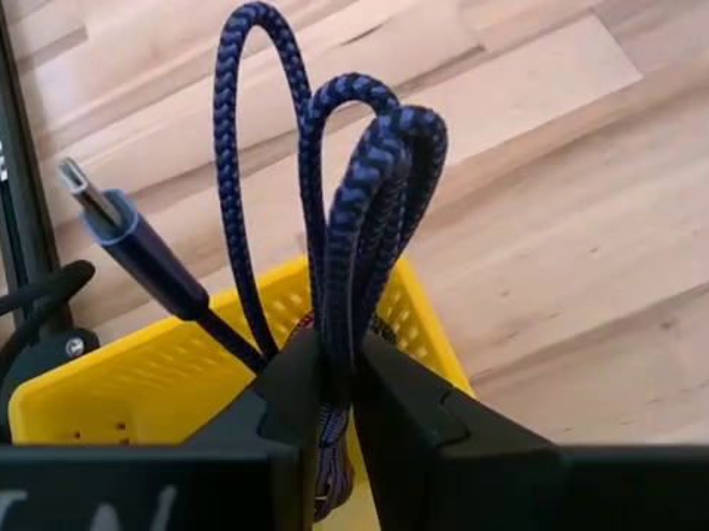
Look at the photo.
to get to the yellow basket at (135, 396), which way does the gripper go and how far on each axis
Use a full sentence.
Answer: To land the fingertips on the yellow basket, translate the gripper 3.2 inches left, 2.8 inches down and 3.3 inches forward.
